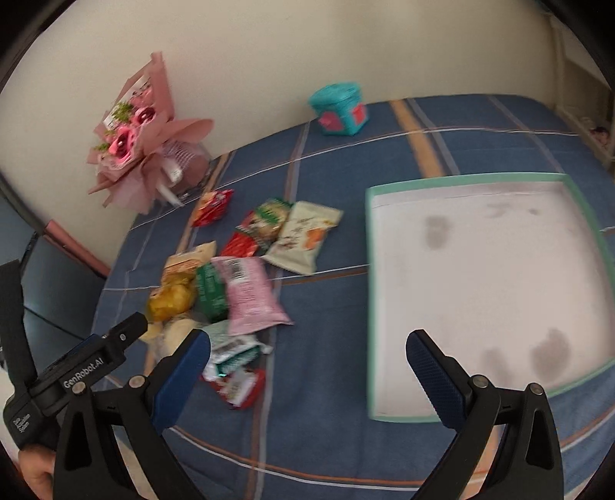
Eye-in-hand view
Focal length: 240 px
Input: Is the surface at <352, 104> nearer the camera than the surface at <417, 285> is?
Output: No
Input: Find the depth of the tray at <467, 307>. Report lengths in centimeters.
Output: It's about 17.7 centimeters away.
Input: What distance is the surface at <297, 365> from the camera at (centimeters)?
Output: Around 21.8 centimeters.
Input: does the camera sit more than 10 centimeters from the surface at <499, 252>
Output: Yes
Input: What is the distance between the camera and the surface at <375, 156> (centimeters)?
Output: The depth is 32.2 centimeters.
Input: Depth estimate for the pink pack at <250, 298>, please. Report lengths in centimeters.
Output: I'd say 23.0 centimeters.
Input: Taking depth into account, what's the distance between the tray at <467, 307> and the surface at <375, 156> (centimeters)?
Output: I'd say 25.4 centimeters.
